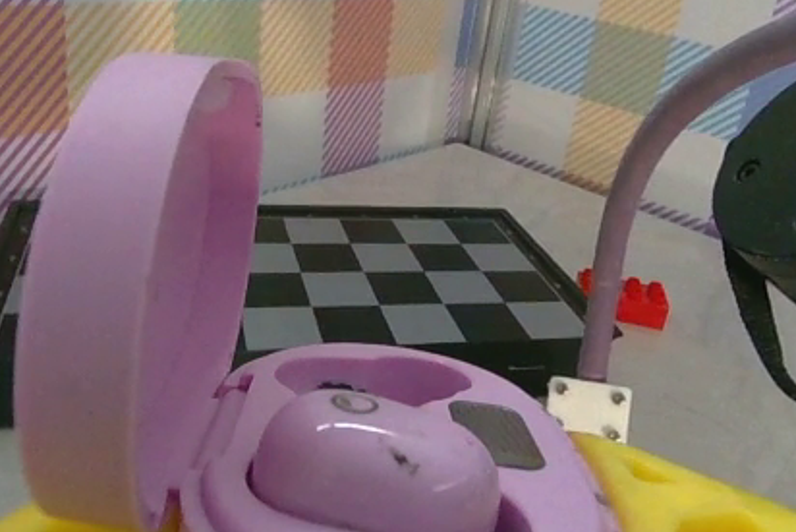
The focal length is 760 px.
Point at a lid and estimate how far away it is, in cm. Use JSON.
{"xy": [145, 223], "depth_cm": 4.9}
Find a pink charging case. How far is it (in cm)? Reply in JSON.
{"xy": [134, 420], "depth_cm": 5.2}
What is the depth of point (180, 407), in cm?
7.3
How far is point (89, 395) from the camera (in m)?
0.050
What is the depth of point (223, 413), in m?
0.077
